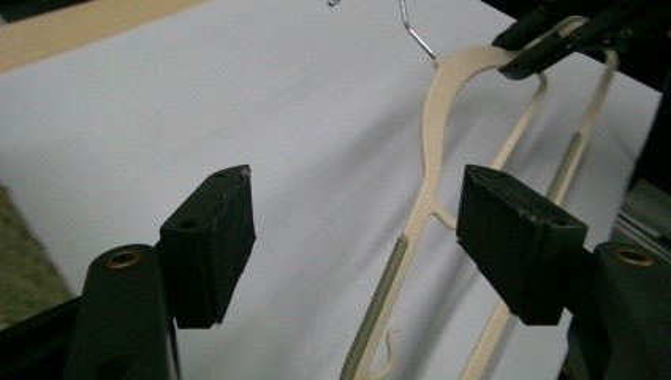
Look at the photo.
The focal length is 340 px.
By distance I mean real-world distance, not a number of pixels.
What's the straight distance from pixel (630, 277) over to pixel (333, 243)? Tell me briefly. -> Roughly 0.209 meters.
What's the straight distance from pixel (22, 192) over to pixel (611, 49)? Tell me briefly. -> 0.393 meters
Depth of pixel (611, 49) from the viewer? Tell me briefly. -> Around 0.197 meters.
